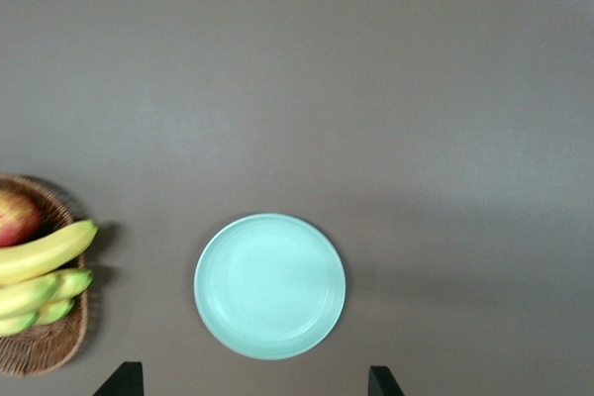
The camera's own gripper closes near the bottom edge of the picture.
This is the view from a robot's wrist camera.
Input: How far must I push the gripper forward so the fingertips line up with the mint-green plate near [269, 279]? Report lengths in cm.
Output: Roughly 36 cm.
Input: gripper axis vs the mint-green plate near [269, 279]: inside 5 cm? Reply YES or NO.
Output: YES.
